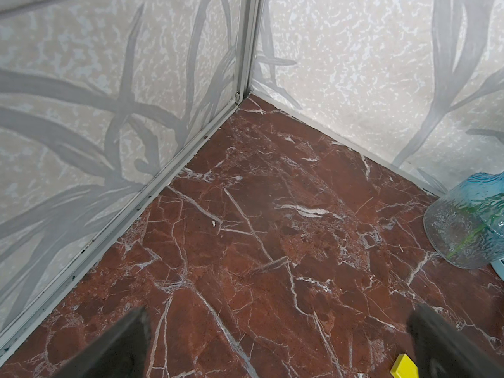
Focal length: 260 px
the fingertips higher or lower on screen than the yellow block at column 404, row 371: higher
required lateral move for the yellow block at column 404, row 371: right
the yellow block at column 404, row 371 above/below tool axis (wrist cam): 29.3 centimeters down
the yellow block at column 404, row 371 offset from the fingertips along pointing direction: 13.6 centimeters
